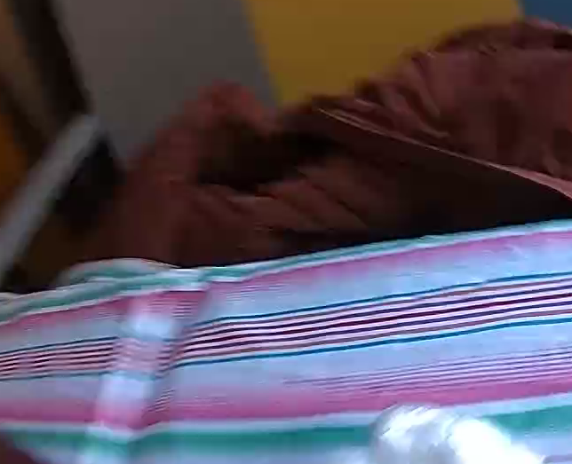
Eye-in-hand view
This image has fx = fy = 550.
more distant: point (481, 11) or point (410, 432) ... point (481, 11)
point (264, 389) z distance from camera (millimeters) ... 287
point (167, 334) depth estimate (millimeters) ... 373
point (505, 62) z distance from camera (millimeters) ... 369
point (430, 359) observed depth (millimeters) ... 254
